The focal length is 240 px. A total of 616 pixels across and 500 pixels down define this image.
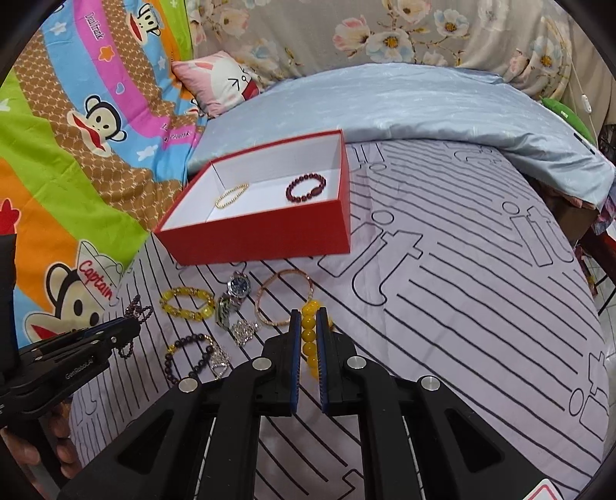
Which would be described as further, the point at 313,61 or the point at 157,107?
the point at 313,61

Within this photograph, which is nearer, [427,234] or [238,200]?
[427,234]

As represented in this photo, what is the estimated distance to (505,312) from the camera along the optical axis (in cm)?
15.0

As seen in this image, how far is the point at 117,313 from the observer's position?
0.268m

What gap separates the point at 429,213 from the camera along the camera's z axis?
244 millimetres

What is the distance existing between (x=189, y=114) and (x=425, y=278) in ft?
2.870

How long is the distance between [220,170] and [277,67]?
3.056 feet

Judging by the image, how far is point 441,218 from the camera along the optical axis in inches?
9.24

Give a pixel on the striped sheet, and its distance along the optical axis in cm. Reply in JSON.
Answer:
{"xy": [462, 289], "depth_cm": 17.8}

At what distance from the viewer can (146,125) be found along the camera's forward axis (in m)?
0.518

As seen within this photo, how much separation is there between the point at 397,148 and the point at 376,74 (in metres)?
0.705

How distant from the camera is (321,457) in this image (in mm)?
124

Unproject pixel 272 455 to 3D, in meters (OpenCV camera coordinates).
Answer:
(-0.028, 0.145, 0.130)

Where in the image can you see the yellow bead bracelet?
(309, 339)

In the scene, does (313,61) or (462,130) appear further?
(313,61)

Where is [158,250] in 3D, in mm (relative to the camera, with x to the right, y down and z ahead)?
(-248, -13, 335)

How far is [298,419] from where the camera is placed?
0.485ft

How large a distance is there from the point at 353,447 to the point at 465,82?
1.137 meters

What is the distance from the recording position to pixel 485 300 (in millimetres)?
164
